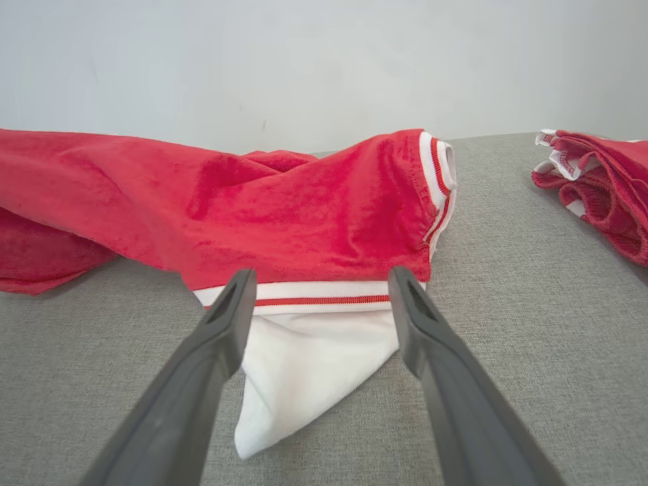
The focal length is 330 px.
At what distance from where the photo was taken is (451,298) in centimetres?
20.0

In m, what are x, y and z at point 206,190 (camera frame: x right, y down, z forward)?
(-0.075, -0.034, 0.217)

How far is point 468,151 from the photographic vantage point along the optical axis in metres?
0.381

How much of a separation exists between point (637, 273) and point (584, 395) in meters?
0.104

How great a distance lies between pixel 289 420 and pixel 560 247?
213 mm

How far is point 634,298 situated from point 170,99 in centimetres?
68.0

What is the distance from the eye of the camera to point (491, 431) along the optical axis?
0.189 feet

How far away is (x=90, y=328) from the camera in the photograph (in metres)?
0.220

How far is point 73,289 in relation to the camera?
25.2cm

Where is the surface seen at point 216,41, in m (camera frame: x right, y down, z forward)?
(-0.173, -0.324, 0.552)

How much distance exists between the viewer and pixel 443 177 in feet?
0.592

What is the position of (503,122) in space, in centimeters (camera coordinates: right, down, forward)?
(32.3, -21.7, 59.5)

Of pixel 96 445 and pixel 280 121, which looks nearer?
pixel 96 445

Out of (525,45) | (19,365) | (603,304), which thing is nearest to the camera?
(603,304)

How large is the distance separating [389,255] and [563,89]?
58.9 centimetres

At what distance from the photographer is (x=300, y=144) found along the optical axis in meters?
0.630

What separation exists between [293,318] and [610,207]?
23.1 centimetres

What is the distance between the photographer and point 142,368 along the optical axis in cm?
19.1

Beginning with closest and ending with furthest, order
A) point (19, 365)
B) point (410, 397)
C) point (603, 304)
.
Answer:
point (410, 397) → point (603, 304) → point (19, 365)

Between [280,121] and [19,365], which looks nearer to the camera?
[19,365]

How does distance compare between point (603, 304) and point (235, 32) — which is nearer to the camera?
point (603, 304)

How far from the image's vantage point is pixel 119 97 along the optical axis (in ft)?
1.973

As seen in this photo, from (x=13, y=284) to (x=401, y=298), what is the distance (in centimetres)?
28.2
